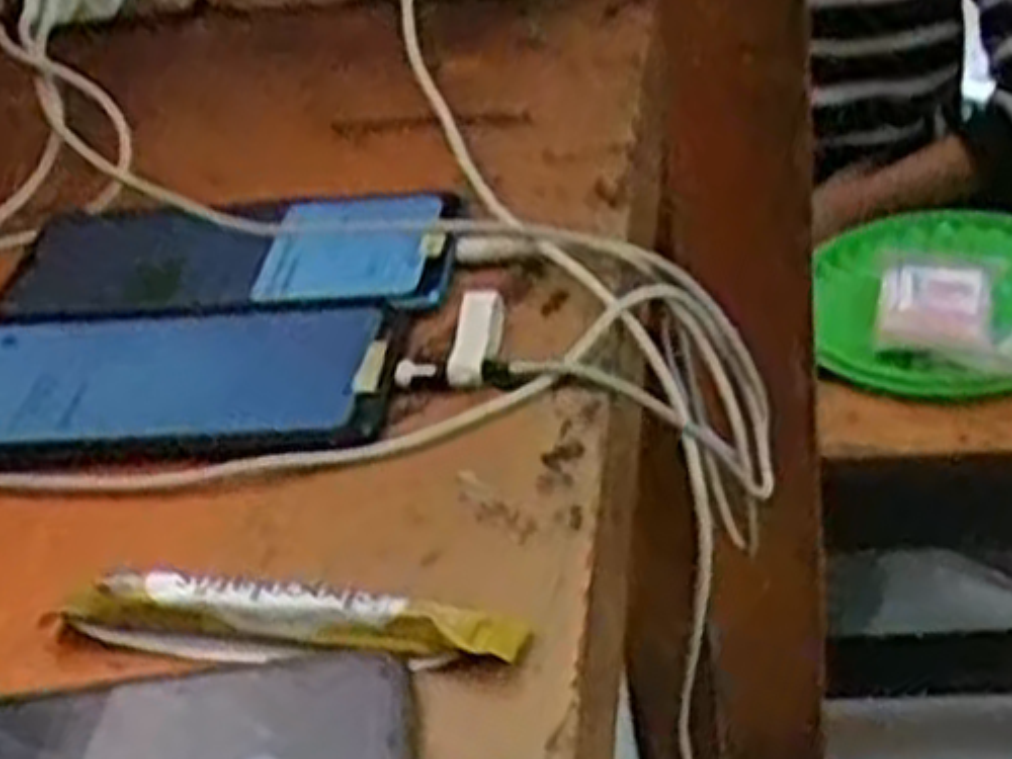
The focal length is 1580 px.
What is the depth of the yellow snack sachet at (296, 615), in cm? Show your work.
Opposite edges: (69, 603), (526, 647)
Real size ≈ 12.2 cm
Size in pixels = sqrt((526 - 69)^2 + (647 - 603)^2) = 459 px
Depth = focal length * real size / size in pixels = 1580 * 12.2 / 459 = 42.0 cm
